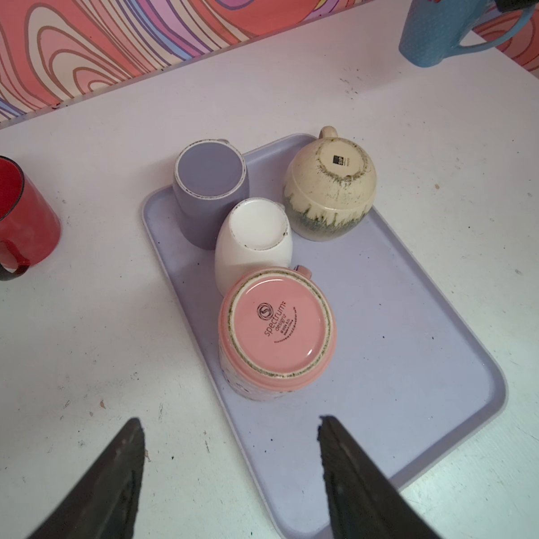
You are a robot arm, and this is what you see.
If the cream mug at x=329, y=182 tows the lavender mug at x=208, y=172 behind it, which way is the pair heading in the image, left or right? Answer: right
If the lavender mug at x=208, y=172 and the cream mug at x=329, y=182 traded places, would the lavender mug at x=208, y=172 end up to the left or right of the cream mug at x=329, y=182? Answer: right
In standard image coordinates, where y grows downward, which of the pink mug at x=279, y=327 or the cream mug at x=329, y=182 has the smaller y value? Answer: the cream mug
